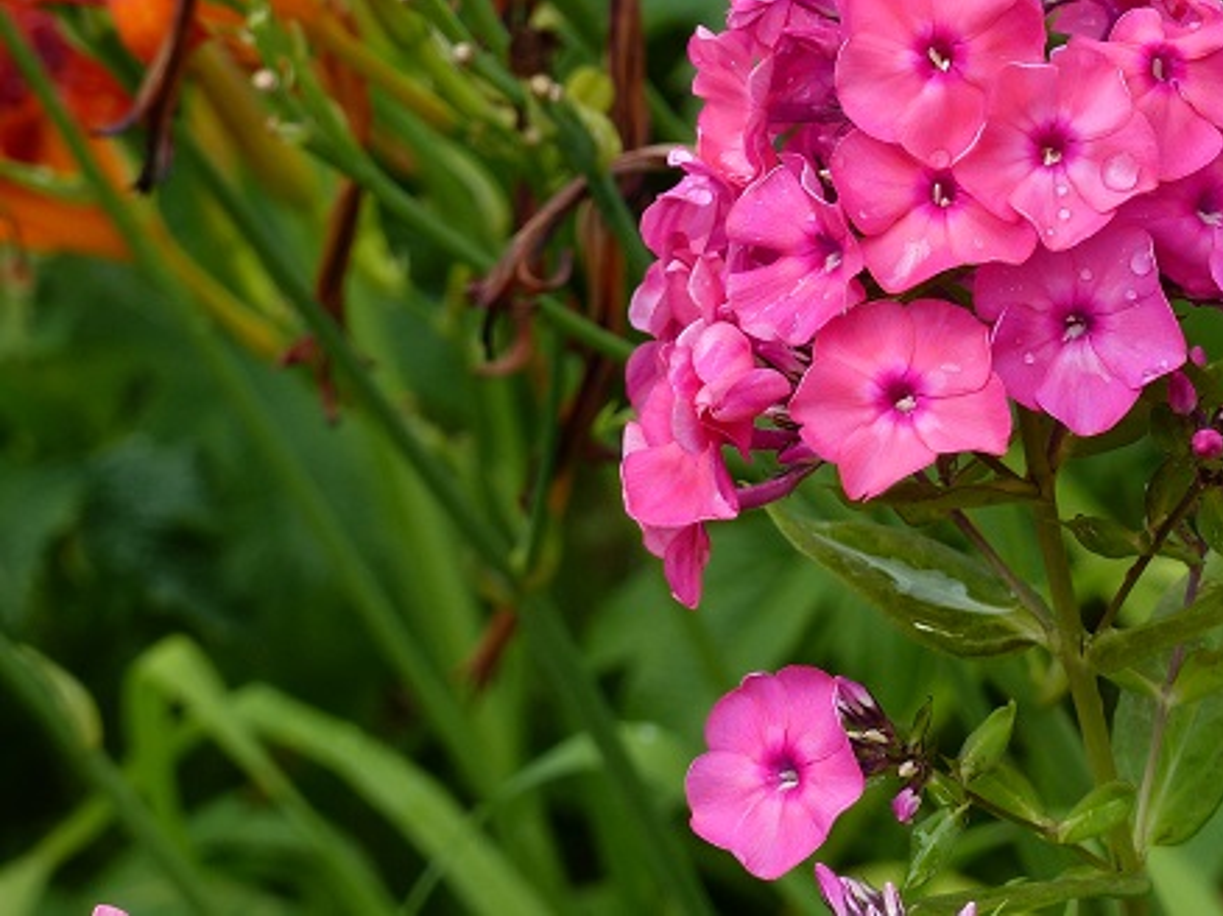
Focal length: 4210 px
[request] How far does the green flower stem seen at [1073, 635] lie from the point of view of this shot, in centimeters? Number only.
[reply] 54.7
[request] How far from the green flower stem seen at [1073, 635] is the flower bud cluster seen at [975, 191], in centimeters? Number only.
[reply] 7.3
